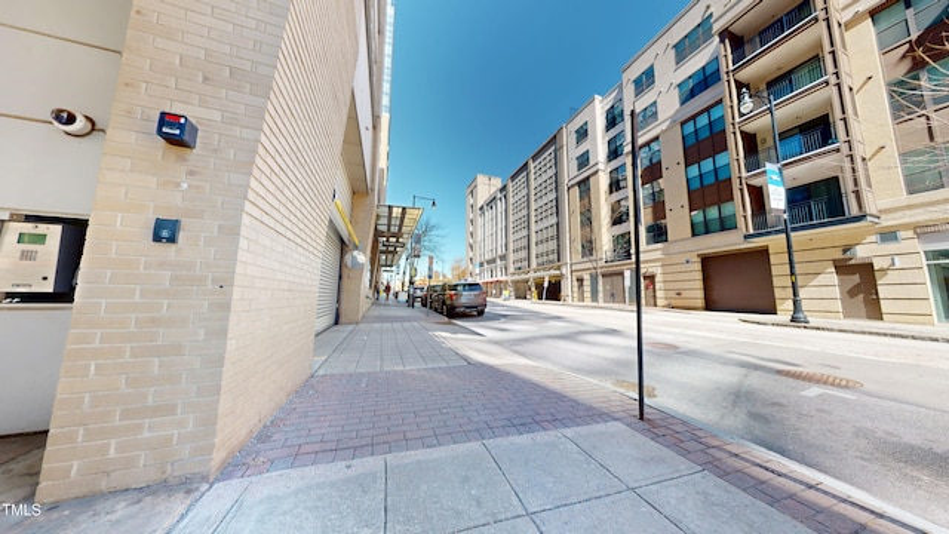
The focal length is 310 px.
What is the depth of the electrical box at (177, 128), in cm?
218.8
